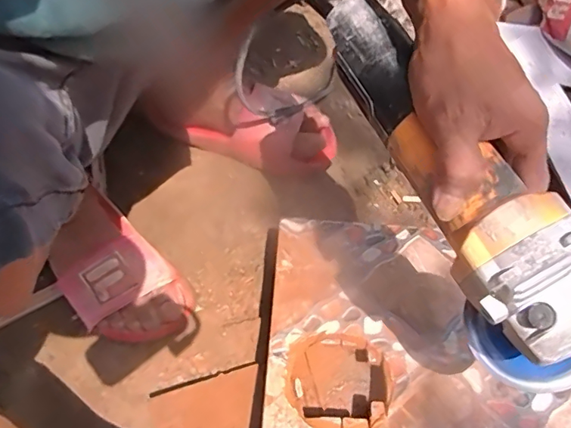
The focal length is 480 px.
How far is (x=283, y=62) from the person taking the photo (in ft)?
2.322

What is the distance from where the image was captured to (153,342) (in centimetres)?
48.9

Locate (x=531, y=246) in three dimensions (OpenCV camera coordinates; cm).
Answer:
(13.2, 1.7, 24.3)

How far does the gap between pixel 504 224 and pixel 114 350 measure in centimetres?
40.3

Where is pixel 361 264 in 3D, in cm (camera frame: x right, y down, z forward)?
(7.8, 5.2, 48.1)

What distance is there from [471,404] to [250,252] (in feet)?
0.949

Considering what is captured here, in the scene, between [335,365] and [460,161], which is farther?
[335,365]

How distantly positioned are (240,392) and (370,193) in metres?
0.300

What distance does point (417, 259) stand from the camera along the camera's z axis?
0.484 m

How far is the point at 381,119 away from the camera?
317mm

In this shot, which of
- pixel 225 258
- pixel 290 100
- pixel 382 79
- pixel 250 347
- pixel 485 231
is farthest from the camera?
pixel 290 100

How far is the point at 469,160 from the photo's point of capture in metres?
0.256

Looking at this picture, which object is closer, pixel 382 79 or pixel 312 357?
pixel 382 79

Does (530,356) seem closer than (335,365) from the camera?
Yes

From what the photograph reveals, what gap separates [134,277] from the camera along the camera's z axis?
500 millimetres

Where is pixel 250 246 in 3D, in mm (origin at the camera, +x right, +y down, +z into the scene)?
(-40, 39, 561)

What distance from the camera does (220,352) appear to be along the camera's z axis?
47.5 centimetres

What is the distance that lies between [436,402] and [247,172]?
351 mm

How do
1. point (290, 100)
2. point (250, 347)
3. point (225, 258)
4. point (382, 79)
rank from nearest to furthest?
point (382, 79) → point (250, 347) → point (225, 258) → point (290, 100)

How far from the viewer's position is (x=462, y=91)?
0.265 meters

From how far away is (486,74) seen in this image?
26.7 cm

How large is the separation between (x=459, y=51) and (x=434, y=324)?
0.855ft

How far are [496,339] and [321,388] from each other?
0.177 m
